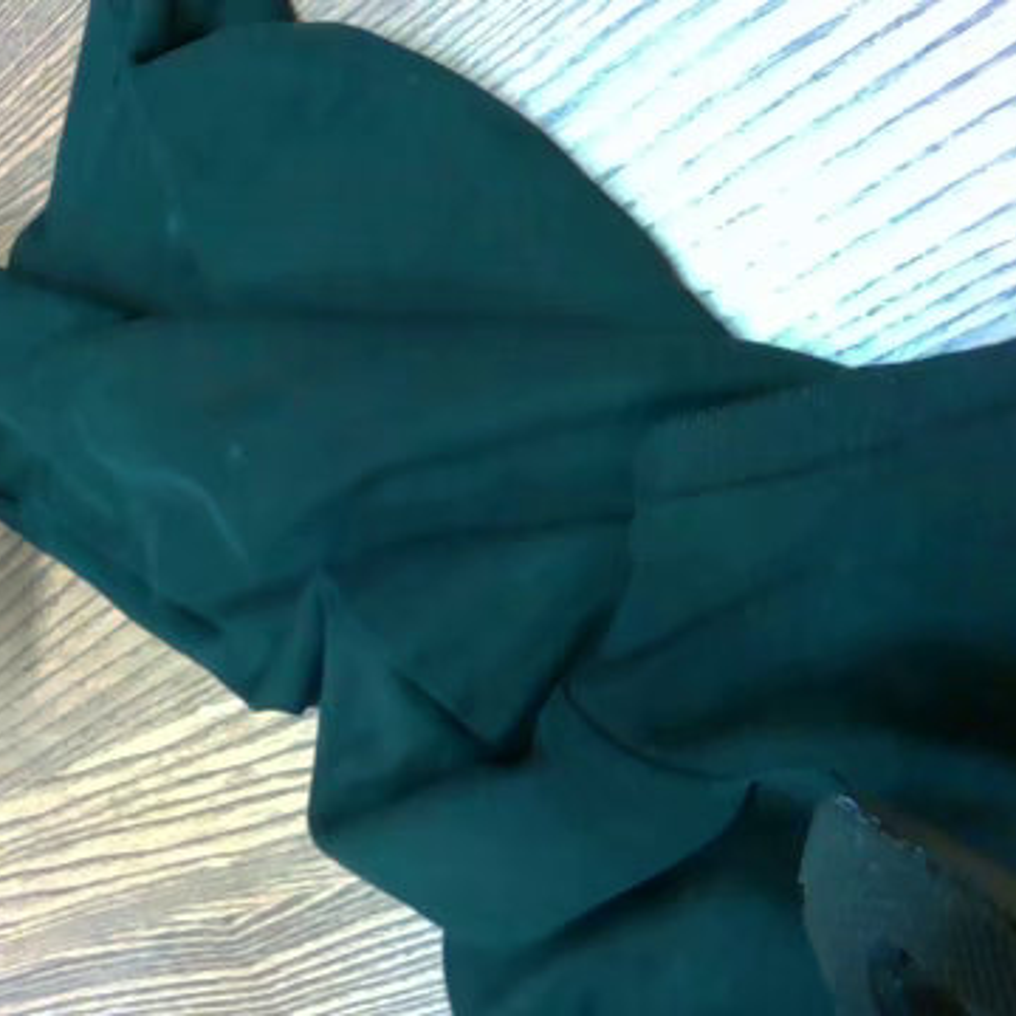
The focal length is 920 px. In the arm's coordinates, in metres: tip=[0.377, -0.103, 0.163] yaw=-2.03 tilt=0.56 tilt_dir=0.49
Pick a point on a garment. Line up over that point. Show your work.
Garment: pixel (670, 579)
Going straight down, the gripper lands at: (648, 590)
Offset right in the image ≈ 0.004 m
Offset up in the image ≈ 0.003 m
Image right, in the arm's axes = (cos(yaw), sin(yaw)) = (cos(-2.03), sin(-2.03)) = (-0.443, -0.896)
Image up, in the arm's axes = (-sin(yaw), cos(yaw)) = (0.896, -0.443)
Move = offset right × image right + offset up × image up = 0.004 × (-0.443, -0.896) + 0.003 × (0.896, -0.443) = (0.001, -0.005) m
New position = tip + move = (0.377, -0.103) + (0.001, -0.005) = (0.378, -0.108) m
Distance to move = √(0.001² + (-0.005)²) = 0.005 m
Lined up before the move (within 0.02 m)? 0.005 < 0.02, so yes
